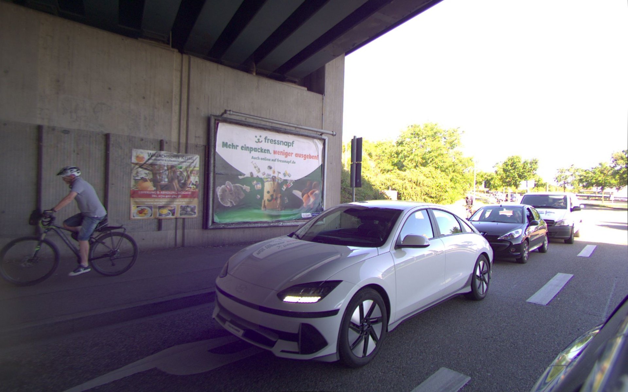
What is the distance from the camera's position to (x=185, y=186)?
7.73 metres

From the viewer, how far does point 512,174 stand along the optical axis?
161 feet

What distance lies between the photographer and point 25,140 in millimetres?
5927

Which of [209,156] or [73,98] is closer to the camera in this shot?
[73,98]

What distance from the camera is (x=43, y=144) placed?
6062 mm

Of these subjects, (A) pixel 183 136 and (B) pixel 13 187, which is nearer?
(B) pixel 13 187

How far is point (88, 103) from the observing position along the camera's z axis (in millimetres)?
6531

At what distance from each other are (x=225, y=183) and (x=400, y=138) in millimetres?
55938

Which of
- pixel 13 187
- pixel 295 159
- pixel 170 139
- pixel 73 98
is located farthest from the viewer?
pixel 295 159

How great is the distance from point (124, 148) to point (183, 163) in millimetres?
1268

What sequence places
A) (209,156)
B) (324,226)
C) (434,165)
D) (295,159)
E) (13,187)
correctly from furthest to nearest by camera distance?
(434,165)
(295,159)
(209,156)
(13,187)
(324,226)

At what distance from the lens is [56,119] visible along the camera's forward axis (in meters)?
6.20

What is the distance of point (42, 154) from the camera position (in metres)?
6.07

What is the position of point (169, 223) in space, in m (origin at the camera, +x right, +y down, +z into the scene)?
(-3.26, 0.71, 7.54)

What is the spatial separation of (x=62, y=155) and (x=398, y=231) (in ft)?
20.9

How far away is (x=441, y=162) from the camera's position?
52.9 m

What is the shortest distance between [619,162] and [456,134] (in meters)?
22.8

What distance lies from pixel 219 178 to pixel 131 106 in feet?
8.01

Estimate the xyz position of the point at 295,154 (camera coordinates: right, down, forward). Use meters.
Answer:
(-0.44, -1.11, 9.72)

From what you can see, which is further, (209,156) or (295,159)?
(295,159)

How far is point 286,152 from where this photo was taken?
31.2ft

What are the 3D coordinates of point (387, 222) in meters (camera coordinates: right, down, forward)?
(0.87, 0.32, 3.64)

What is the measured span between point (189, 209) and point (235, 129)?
2300 millimetres
